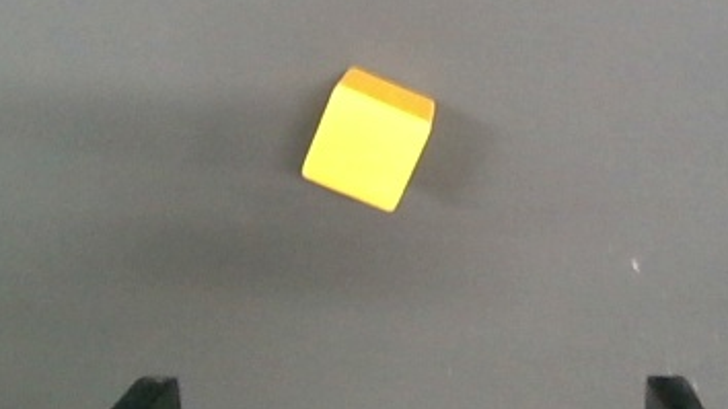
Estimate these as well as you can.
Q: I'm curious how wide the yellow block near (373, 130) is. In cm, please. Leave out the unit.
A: 5.0
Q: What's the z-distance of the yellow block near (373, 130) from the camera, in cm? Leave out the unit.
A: 38.2
